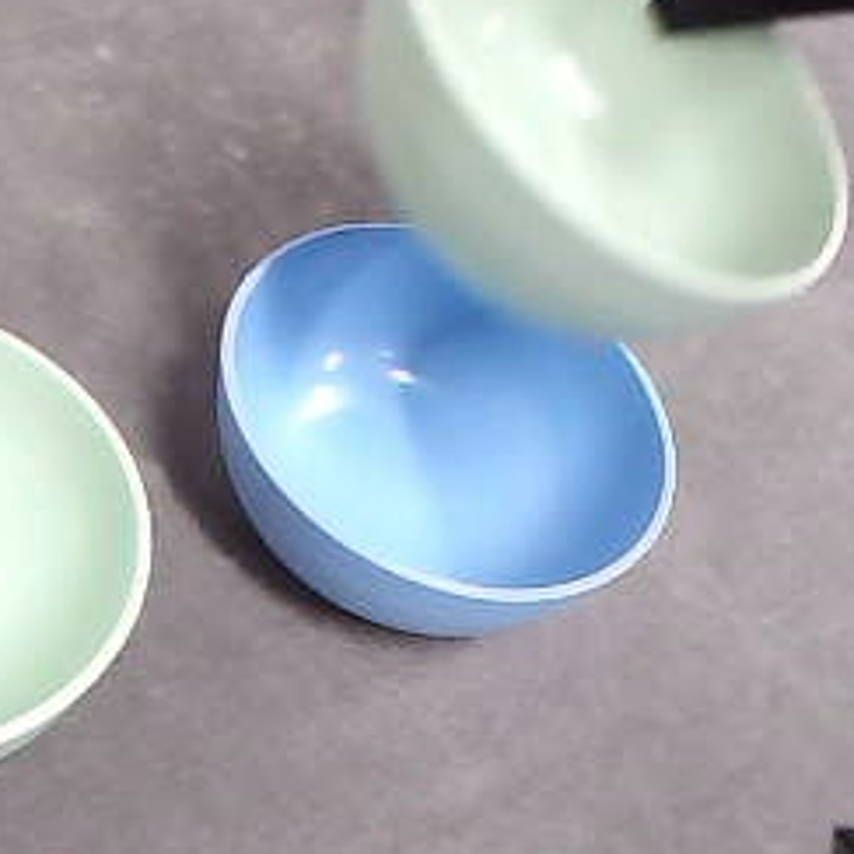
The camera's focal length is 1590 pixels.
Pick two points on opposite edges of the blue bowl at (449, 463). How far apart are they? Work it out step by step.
Real size ≈ 12.9 cm
Opposite edges: (225, 336), (633, 559)
Size in the image = √((633 − 225)² + (559 − 336)²) = 465 px
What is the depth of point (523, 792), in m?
0.448
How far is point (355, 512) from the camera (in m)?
0.480
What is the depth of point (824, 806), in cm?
47.8
